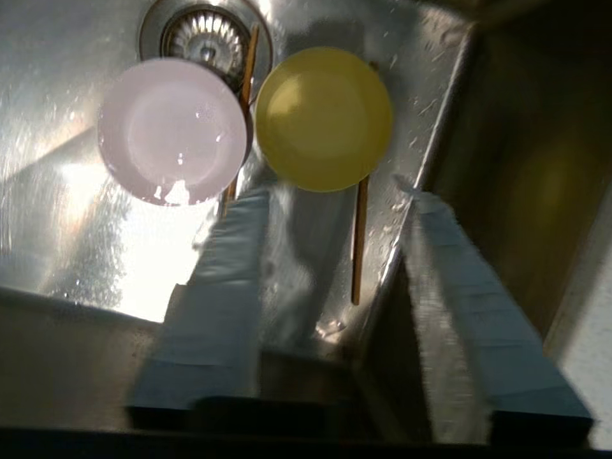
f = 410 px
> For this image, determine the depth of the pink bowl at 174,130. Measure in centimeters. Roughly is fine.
approx. 34 centimeters
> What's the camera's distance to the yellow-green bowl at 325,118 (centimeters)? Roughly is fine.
approx. 36 centimeters
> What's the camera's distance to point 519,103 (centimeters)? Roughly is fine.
approx. 32 centimeters
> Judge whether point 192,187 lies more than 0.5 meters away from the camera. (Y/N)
N
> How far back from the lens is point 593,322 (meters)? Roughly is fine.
approx. 0.23 meters
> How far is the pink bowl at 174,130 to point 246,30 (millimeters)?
approx. 115 millimeters
